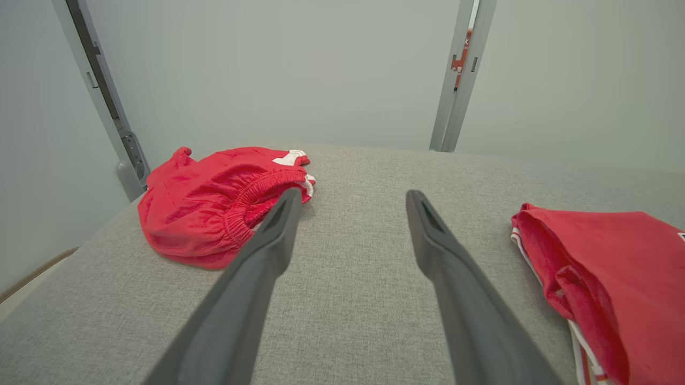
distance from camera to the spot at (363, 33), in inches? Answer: Roughly 25.1 in
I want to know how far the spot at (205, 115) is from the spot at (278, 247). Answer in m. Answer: Roughly 0.843 m
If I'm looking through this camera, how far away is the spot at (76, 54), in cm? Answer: Roughly 50.8 cm
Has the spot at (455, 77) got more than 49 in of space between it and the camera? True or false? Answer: False
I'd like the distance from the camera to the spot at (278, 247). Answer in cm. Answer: Roughly 8.1 cm
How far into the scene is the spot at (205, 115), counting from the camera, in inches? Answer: Roughly 31.0 in
